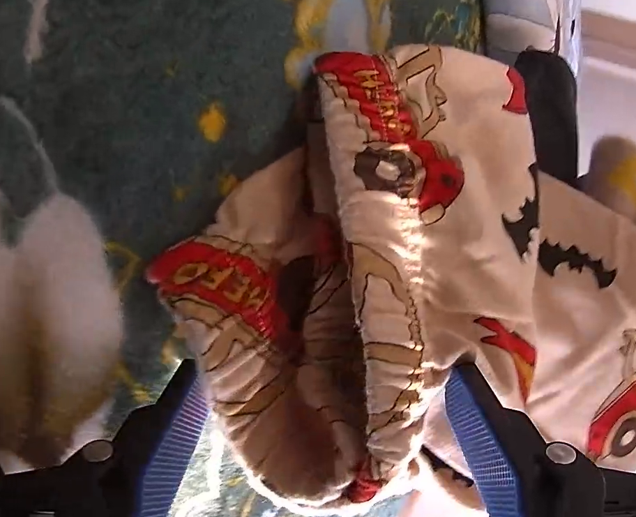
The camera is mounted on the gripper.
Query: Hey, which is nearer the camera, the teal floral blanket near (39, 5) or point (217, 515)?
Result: The teal floral blanket near (39, 5).
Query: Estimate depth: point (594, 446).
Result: 17.3 cm.
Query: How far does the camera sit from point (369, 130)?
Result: 12.1 cm.
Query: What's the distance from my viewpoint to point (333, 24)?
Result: 14.5 cm.
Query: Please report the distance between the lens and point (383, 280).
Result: 11.2 cm.
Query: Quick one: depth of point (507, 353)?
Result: 13.1 cm.
